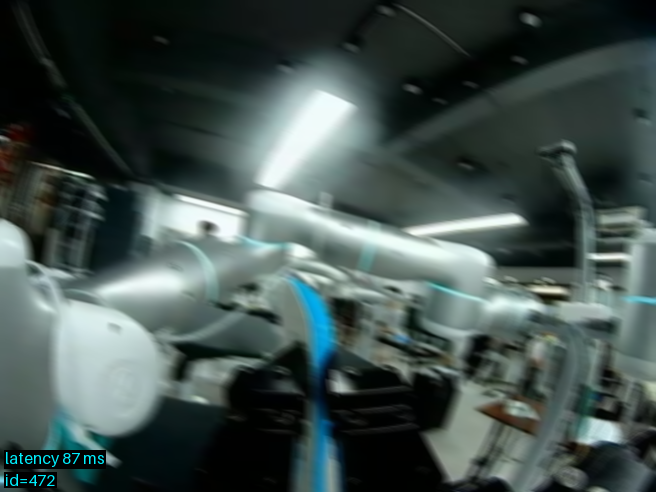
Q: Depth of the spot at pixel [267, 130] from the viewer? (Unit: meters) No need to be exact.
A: 3.0
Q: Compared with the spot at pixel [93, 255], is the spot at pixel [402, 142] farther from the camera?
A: yes
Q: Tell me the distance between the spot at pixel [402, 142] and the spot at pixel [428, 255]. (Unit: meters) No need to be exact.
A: 2.3
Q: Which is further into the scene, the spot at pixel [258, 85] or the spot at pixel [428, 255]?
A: spot at pixel [258, 85]
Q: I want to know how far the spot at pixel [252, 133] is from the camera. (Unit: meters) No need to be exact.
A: 3.1
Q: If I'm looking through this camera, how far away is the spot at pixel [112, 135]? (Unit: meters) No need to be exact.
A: 3.0
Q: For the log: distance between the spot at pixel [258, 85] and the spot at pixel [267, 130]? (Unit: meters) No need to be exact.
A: 0.8
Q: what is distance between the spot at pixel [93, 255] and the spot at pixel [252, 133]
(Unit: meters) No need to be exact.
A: 2.5
